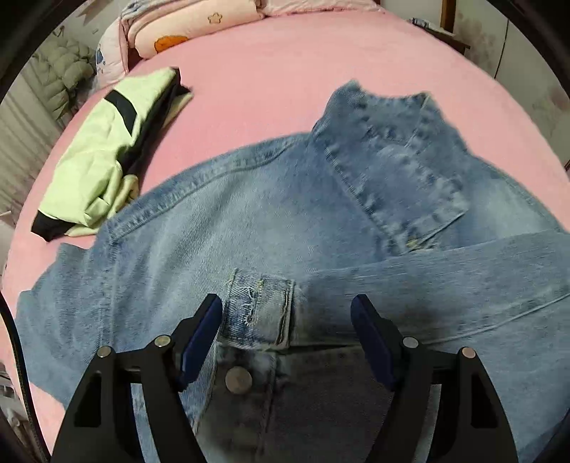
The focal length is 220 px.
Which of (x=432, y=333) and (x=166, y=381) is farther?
(x=432, y=333)

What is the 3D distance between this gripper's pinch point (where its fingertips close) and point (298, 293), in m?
0.012

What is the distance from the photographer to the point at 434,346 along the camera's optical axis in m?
0.095

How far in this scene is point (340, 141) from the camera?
0.162 meters

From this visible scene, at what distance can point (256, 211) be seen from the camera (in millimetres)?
151

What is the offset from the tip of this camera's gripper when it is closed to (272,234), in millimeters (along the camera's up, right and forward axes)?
(40, -8, 12)

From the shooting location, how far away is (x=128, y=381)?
0.185 feet

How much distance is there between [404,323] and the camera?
10.5 centimetres

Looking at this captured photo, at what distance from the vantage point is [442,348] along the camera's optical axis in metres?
0.094

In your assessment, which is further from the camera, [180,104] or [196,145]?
[180,104]

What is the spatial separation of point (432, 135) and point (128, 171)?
31.9cm

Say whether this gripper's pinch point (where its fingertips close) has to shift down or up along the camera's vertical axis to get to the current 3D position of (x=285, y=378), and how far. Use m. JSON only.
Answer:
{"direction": "down", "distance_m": 0.040}

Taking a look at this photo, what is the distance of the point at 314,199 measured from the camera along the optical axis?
0.487 feet

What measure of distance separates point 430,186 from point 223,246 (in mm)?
158

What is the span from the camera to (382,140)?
16.3cm

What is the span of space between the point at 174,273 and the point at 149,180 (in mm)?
125

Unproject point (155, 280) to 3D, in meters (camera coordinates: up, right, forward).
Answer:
(-0.029, -0.095, 0.140)

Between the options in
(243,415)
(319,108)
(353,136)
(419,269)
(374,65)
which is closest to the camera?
(243,415)

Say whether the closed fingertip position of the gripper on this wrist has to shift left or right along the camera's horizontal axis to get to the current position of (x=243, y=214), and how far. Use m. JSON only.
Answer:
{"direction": "left", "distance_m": 0.029}

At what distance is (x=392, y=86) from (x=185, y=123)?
27.5 centimetres

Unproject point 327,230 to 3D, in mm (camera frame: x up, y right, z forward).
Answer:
(7, 27, 138)

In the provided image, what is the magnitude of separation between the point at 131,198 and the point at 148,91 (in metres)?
0.179

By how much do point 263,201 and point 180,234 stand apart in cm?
6.8

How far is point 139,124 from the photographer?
0.683 feet

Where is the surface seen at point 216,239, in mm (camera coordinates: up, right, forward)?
(2, -47, 147)

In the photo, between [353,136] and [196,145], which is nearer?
[353,136]

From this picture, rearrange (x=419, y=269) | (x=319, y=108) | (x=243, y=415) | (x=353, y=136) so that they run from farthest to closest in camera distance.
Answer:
(x=319, y=108)
(x=353, y=136)
(x=419, y=269)
(x=243, y=415)
